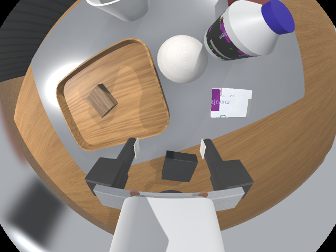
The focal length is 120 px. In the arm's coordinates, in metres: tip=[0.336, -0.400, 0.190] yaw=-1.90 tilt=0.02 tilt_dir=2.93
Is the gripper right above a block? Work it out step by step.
Block: pixel (102, 100)
Spot straight below the gripper: (170, 114)
Error right in the image: about -0.113 m
Error up in the image: about 0.032 m
Image right, in the arm's axes = (cos(yaw), sin(yaw)) = (cos(-1.90), sin(-1.90)) = (-0.323, -0.946)
Image up, in the arm's axes = (-sin(yaw), cos(yaw)) = (0.946, -0.323)
Move = error right * image right + error up * image up = -0.113 * (-0.323, -0.946) + 0.032 * (0.946, -0.323) = (0.067, 0.097) m
Target = tip + move = (0.336, -0.400) + (0.067, 0.097) = (0.403, -0.303) m
Length of the move = sqrt(0.067^2 + 0.097^2) = 0.118 m
Lined up (within 0.02 m)? 0.118 >= 0.02, so no
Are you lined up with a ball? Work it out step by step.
Ball: pixel (182, 58)
Spot straight below the gripper: (170, 114)
Error right in the image: about 0.012 m
Error up in the image: about 0.085 m
Image right, in the arm's axes = (cos(yaw), sin(yaw)) = (cos(-1.90), sin(-1.90)) = (-0.323, -0.946)
Image up, in the arm's axes = (-sin(yaw), cos(yaw)) = (0.946, -0.323)
Move = error right * image right + error up * image up = 0.012 * (-0.323, -0.946) + 0.085 * (0.946, -0.323) = (0.077, -0.039) m
Target = tip + move = (0.336, -0.400) + (0.077, -0.039) = (0.413, -0.439) m
Length of the move = sqrt(0.077^2 + (-0.039)^2) = 0.086 m
Lined up (within 0.02 m)? 0.086 >= 0.02, so no
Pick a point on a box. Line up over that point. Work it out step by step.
Box: pixel (179, 166)
Spot straight below the gripper: (170, 114)
Error right in the image: about 0.019 m
Error up in the image: about -0.096 m
Image right, in the arm's axes = (cos(yaw), sin(yaw)) = (cos(-1.90), sin(-1.90)) = (-0.323, -0.946)
Image up, in the arm's axes = (-sin(yaw), cos(yaw)) = (0.946, -0.323)
Move = error right * image right + error up * image up = 0.019 * (-0.323, -0.946) + (-0.096) * (0.946, -0.323) = (-0.097, 0.013) m
Target = tip + move = (0.336, -0.400) + (-0.097, 0.013) = (0.239, -0.387) m
Length of the move = sqrt((-0.097)^2 + 0.013^2) = 0.098 m
Lined up already (within 0.02 m)? 0.098 >= 0.02, so no
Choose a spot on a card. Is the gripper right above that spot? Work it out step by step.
Card: pixel (230, 102)
Spot straight below the gripper: (170, 114)
Error right in the image: about 0.110 m
Error up in the image: about 0.026 m
Image right, in the arm's axes = (cos(yaw), sin(yaw)) = (cos(-1.90), sin(-1.90)) = (-0.323, -0.946)
Image up, in the arm's axes = (-sin(yaw), cos(yaw)) = (0.946, -0.323)
Move = error right * image right + error up * image up = 0.110 * (-0.323, -0.946) + 0.026 * (0.946, -0.323) = (-0.011, -0.112) m
Target = tip + move = (0.336, -0.400) + (-0.011, -0.112) = (0.325, -0.512) m
Length of the move = sqrt((-0.011)^2 + (-0.112)^2) = 0.113 m
Lined up (within 0.02 m)? 0.113 >= 0.02, so no
